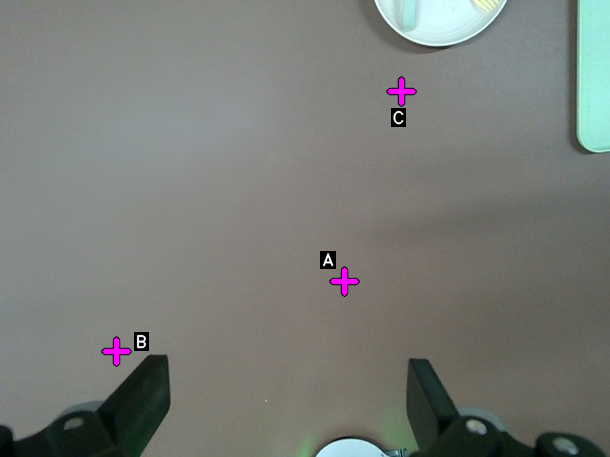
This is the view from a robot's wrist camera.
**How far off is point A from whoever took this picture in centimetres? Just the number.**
67.2

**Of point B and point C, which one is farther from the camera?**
point B

